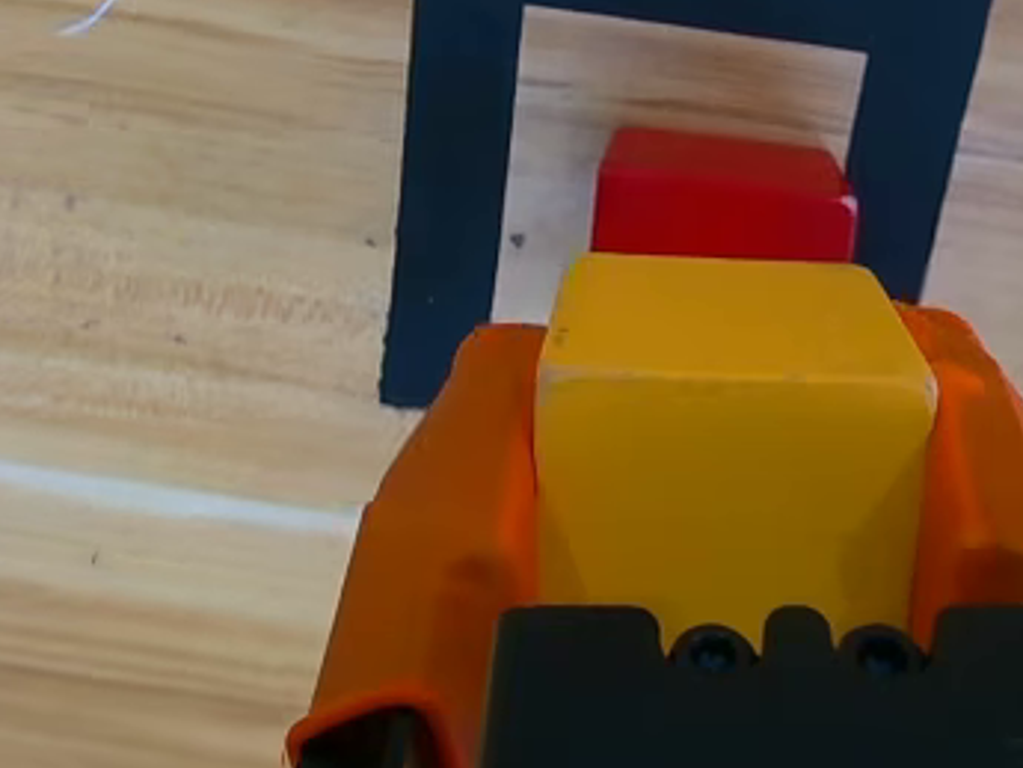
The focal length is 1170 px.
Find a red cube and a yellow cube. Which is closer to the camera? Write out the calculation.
Red cube: at (680, 191), depth: about 17.8 cm
Yellow cube: at (733, 413), depth: about 11.2 cm
Compare the depths: 11.2 < 17.8
Closer: yellow cube
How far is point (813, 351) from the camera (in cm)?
11.8
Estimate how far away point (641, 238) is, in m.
0.180
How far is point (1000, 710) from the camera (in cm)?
7.5
